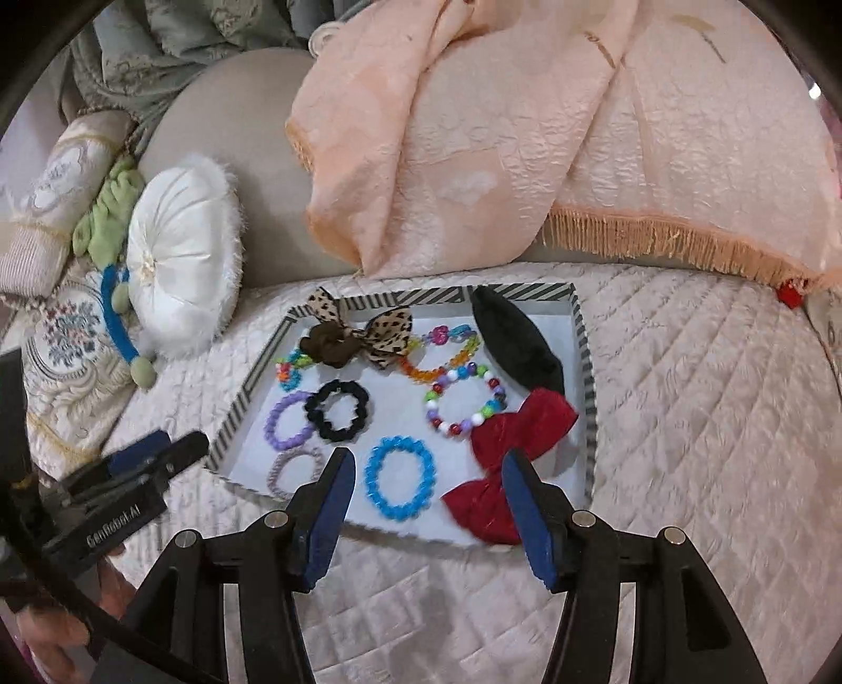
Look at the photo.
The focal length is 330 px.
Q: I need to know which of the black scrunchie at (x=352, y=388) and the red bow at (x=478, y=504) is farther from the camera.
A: The black scrunchie.
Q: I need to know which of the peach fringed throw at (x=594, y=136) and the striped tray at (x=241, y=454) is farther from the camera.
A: The striped tray.
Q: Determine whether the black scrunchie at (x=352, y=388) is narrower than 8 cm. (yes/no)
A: Yes.
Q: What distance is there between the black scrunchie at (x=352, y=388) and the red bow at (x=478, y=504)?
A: 16 cm.
